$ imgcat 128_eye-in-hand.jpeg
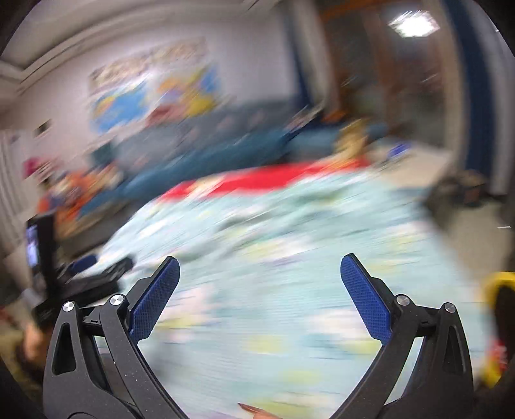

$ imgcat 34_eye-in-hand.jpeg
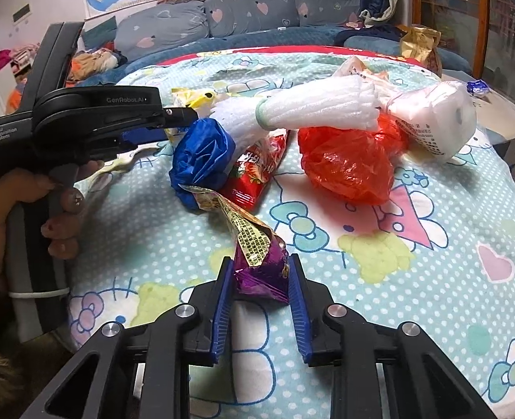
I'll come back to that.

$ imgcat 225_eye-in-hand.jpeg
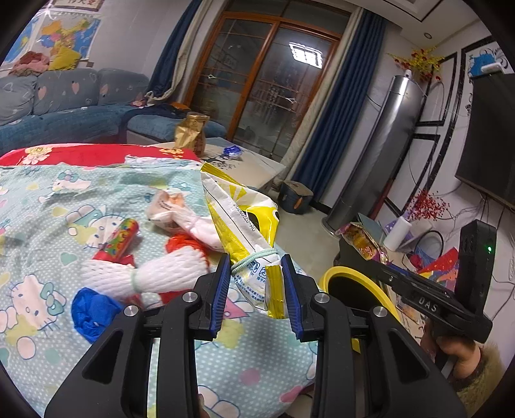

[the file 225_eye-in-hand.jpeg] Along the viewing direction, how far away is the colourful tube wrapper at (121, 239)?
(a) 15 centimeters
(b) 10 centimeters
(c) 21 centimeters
(c)
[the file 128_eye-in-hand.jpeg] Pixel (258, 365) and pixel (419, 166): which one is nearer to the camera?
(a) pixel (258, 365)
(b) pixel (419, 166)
(a)
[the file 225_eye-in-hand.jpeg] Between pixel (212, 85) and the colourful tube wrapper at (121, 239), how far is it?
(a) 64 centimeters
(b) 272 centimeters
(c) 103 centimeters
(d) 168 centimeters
(b)
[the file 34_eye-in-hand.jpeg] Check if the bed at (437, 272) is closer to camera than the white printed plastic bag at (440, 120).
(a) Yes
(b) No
(a)
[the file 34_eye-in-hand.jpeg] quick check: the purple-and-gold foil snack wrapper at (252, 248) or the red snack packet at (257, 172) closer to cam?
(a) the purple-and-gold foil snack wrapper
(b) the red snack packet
(a)
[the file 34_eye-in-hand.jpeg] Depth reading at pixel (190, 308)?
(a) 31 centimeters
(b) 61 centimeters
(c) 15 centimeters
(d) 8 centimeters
(d)
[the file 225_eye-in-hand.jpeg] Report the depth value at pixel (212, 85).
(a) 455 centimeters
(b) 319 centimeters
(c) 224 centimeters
(c)
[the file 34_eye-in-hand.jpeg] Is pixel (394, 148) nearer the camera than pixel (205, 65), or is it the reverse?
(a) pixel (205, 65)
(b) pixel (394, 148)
(b)
